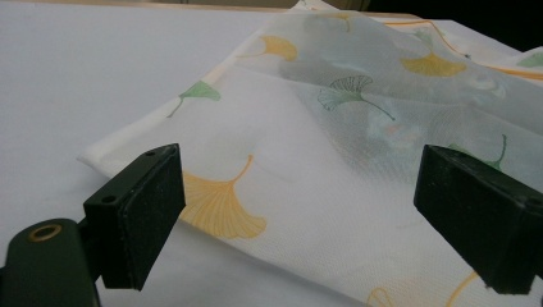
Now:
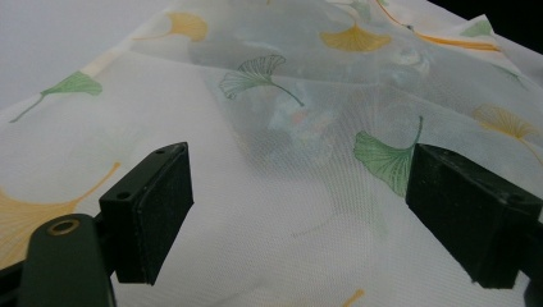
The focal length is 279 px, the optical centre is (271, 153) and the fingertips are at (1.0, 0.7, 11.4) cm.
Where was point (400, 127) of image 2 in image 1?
[485, 143]
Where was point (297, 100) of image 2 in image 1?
[388, 115]
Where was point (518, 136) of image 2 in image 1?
out of view
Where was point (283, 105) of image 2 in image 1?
[376, 118]
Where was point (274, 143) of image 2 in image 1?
[373, 150]
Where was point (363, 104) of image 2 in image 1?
[448, 121]
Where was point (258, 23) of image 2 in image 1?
[341, 48]
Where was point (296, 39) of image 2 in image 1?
[378, 62]
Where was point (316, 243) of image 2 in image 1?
[418, 236]
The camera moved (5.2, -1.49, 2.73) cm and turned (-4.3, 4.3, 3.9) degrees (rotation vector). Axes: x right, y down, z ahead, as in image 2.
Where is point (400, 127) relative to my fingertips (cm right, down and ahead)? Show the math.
In image 1: (485, 143)
Lens distortion: small
With the camera's turn undone = (485, 143) rotated by (4.3, -4.3, -3.9) degrees = (453, 110)
Disparity in x = 453 - 400 = 53 px
Pixels from centre = 453 - 271 = 182 px
Depth = (focal length * move right - pixels from centre * move ahead) / disparity = (279 * 5.2 - 182 * 2.73) / 53 = (1450.8 - 496.86) / 53 = 953.94 / 53 = 18.0 cm
Right of the camera = (x - centre x) * depth / focal length = (400 - 271) * 18.0 / 279 = 8.3 cm
Down from the camera = (y - centre y) * depth / focal length = (127 - 153) * 18.0 / 279 = -1.7 cm
Offset = (right, down, depth) - fingertips = (8.3, -1.7, 18.0) - (1.0, 0.7, 11.4) = (7.3, -2.4, 6.6) cm
If I closed now, would that point be between the fingertips? no
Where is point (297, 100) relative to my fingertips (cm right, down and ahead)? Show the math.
In image 1: (388, 115)
Lens distortion: small
With the camera's turn undone = (388, 115) rotated by (4.3, -4.3, -3.9) degrees = (362, 88)
Disparity in x = 362 - 297 = 65 px
Pixels from centre = 362 - 271 = 91 px
Depth = (focal length * move right - pixels from centre * move ahead) / disparity = (279 * 5.2 - 91 * 2.73) / 65 = (1450.8 - 248.43) / 65 = 1202.37 / 65 = 18.5 cm
Right of the camera = (x - centre x) * depth / focal length = (297 - 271) * 18.5 / 279 = 1.7 cm
Down from the camera = (y - centre y) * depth / focal length = (100 - 153) * 18.5 / 279 = -3.5 cm
Offset = (right, down, depth) - fingertips = (1.7, -3.5, 18.5) - (1.0, 0.7, 11.4) = (0.7, -4.2, 7.1) cm
If I closed now, would that point be between the fingertips? no
